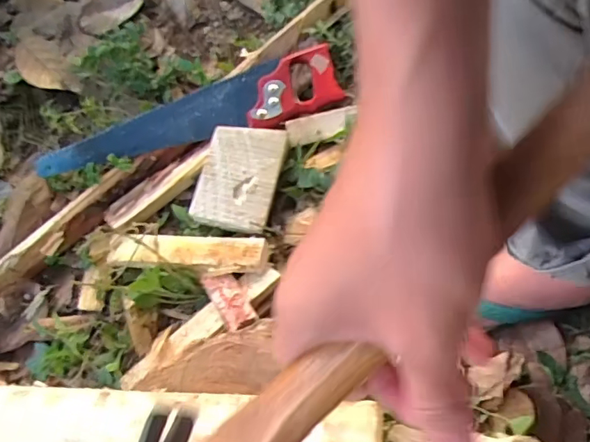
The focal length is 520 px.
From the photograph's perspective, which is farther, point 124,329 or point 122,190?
point 122,190

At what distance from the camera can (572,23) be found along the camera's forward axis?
0.843ft

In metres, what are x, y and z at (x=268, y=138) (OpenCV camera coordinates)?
(-0.034, -0.104, 0.650)

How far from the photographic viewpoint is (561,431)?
1.575 ft

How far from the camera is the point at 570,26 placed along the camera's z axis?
0.850 ft

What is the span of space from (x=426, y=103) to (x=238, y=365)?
34.2cm

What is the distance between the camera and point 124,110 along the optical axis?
74.3cm

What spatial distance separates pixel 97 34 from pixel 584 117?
785mm

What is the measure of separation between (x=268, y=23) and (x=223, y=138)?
0.272 metres

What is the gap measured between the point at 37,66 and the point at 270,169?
0.430 meters

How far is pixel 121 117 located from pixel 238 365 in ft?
1.394

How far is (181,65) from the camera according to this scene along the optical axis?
29.55 inches

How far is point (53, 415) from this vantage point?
16.53 inches

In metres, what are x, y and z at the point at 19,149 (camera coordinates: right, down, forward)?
(-0.406, -0.105, 0.760)

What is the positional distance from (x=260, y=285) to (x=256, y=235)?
0.066 metres

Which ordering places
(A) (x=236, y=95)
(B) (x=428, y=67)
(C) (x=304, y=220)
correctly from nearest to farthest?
(B) (x=428, y=67), (C) (x=304, y=220), (A) (x=236, y=95)

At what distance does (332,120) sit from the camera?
2.249 ft

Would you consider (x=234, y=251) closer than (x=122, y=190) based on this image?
Yes

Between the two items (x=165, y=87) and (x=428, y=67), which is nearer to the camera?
(x=428, y=67)

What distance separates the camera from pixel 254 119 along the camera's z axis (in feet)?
2.238

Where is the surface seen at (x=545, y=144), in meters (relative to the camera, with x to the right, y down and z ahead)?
(0.088, -0.027, 0.183)

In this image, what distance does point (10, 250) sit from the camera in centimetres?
65.3

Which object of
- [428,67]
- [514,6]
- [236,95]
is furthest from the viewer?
[236,95]
